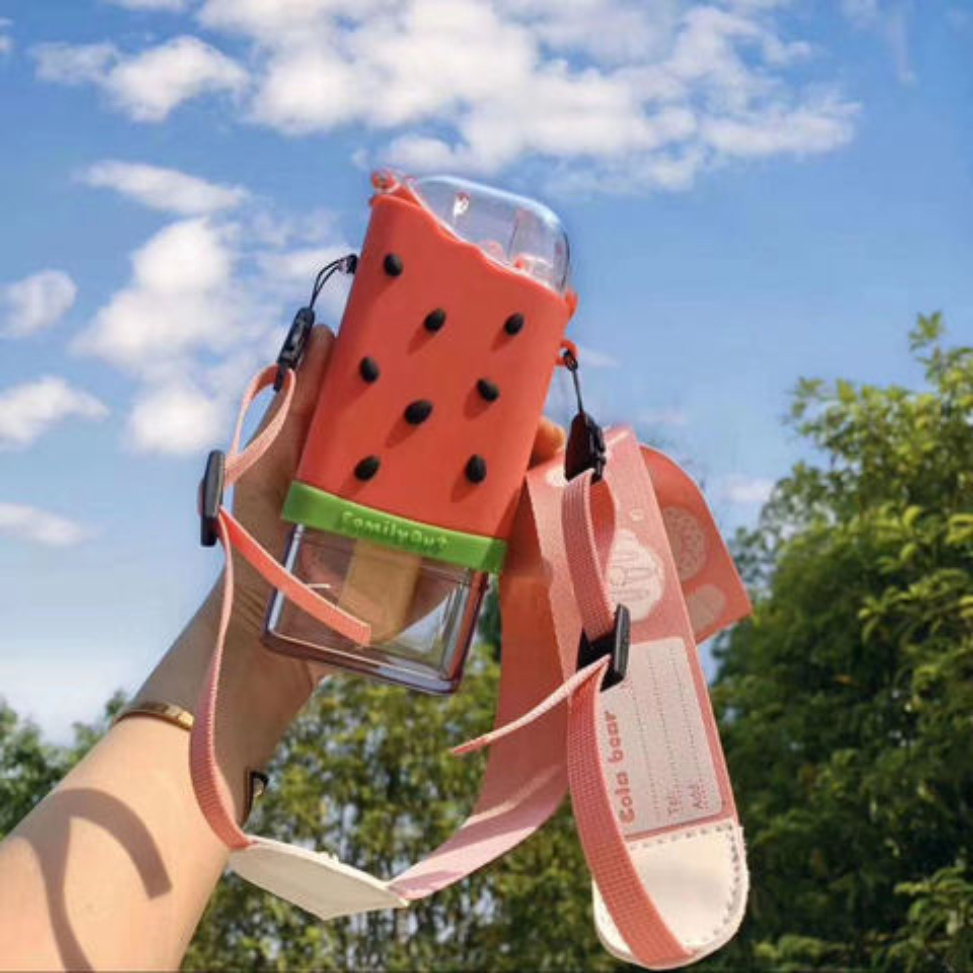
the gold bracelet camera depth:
0.826 m
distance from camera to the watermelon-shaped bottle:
0.868 m
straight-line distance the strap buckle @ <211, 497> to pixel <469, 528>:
0.108 m
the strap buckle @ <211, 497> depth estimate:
0.816 m
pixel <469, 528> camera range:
0.875 m
